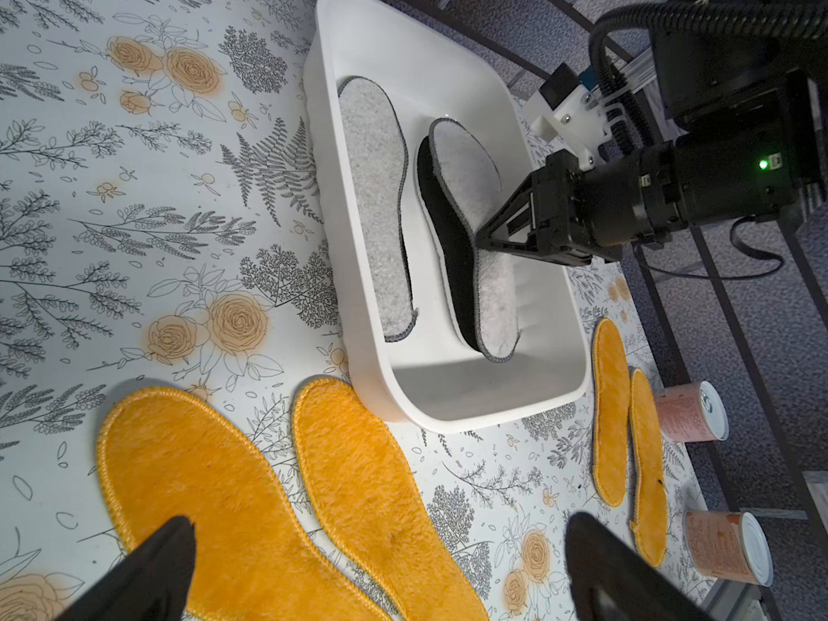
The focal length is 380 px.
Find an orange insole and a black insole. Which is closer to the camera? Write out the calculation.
Orange insole: at (356, 470), depth ~ 27.7 cm
Black insole: at (454, 240), depth ~ 38.0 cm
Compare the depths: 27.7 < 38.0
Closer to the camera: orange insole
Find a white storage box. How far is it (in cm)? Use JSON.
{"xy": [423, 381], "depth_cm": 33.3}
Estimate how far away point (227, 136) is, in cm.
30.1
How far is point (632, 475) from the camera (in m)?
0.477
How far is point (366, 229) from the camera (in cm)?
32.6
